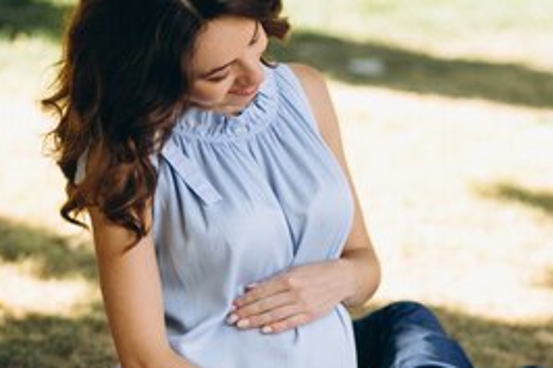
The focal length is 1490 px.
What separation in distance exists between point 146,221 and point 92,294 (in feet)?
6.44

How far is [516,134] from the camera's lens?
23.5 ft

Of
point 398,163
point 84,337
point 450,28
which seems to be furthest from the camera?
point 450,28

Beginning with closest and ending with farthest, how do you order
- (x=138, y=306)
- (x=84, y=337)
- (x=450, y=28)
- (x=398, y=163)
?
1. (x=138, y=306)
2. (x=84, y=337)
3. (x=398, y=163)
4. (x=450, y=28)

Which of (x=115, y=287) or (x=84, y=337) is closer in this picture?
(x=115, y=287)

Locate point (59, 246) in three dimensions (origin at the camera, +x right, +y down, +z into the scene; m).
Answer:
(-0.80, 0.23, 5.54)

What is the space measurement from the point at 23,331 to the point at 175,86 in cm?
188

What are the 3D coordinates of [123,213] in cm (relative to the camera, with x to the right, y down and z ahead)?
(-32, 6, 318)

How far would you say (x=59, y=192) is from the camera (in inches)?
238

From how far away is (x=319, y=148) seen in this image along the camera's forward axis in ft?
11.6

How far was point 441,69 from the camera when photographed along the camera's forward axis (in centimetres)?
815

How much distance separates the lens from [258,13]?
321cm

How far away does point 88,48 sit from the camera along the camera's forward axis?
3220 mm

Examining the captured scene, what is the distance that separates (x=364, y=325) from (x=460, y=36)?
4898mm

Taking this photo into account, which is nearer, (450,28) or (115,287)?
(115,287)

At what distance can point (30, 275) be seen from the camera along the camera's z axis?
526cm

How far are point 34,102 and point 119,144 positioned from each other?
392cm

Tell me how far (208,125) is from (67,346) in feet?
5.21

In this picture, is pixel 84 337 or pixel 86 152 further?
pixel 84 337

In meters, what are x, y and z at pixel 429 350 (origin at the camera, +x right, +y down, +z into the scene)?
(0.41, 0.45, 4.00)

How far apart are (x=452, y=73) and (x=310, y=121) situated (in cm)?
460

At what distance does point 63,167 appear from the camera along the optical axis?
338 centimetres

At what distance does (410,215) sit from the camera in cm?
607
